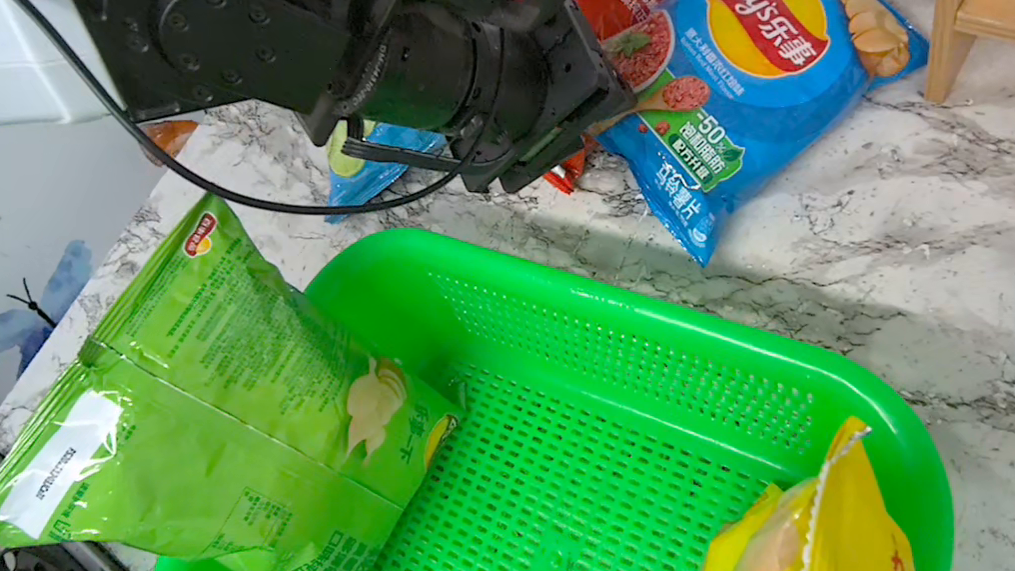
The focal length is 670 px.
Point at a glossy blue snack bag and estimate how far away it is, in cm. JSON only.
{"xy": [749, 66], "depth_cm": 43.0}
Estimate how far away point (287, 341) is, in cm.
34.1
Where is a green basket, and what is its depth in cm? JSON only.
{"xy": [642, 411], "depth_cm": 41.7}
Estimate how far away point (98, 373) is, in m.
0.30
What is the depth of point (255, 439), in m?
0.33
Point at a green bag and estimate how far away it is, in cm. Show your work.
Location: (223, 432)
Endpoints: (79, 357), (369, 568)
Apparent size = √((369 - 79)² + (568 - 357)²) = 359 px
Physical size ≈ 18.0 cm
Depth = focal length · physical size / apparent size = 670 · 18.0 / 359 = 33.6 cm
